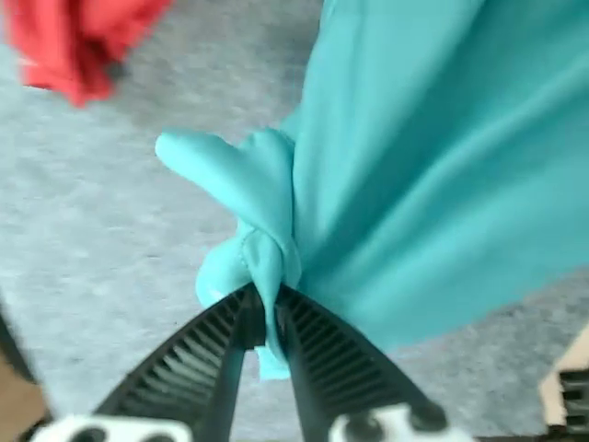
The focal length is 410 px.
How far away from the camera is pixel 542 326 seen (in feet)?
0.771

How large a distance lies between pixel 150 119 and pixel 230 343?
208 millimetres

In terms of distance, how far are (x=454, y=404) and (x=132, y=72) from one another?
0.292m

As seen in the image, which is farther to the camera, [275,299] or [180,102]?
[180,102]

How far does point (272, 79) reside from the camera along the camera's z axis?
0.238 m

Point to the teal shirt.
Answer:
(414, 166)

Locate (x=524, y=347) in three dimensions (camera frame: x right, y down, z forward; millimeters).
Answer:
(134, 73, 242)

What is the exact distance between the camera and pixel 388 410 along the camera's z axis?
0.253 feet

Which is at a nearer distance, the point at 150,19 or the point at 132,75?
the point at 150,19

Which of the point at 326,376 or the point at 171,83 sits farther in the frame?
the point at 171,83

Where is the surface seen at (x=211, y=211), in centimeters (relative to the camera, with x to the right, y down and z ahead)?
(-5.4, -0.7, 27.7)

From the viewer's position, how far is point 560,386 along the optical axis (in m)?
0.243

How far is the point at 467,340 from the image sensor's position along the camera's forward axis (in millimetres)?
252

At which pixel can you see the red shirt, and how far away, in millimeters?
(78, 41), 222 millimeters

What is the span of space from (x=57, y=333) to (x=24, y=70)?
0.215 meters

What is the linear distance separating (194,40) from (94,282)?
0.659ft

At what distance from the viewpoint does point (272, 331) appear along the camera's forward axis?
0.123 meters

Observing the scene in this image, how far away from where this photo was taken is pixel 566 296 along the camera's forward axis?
227 millimetres

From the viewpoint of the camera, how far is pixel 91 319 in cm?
34.1
